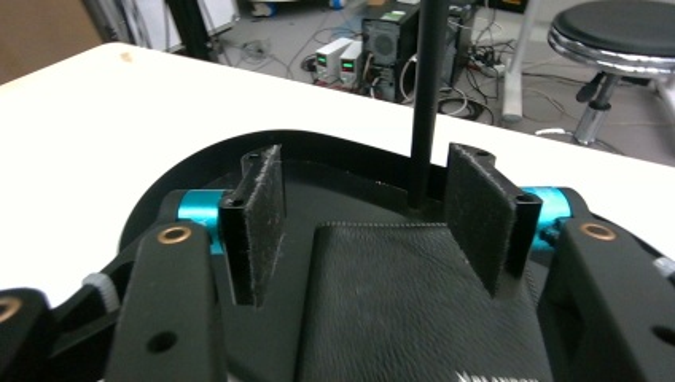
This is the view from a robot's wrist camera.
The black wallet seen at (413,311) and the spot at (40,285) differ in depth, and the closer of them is the black wallet seen at (413,311).
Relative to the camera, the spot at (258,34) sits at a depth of 208.9 centimeters.
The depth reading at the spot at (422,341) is 15.1 centimeters.
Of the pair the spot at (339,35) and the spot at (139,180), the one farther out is the spot at (339,35).
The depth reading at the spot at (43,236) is 23.2 centimeters.
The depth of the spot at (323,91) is 37.9 centimeters.
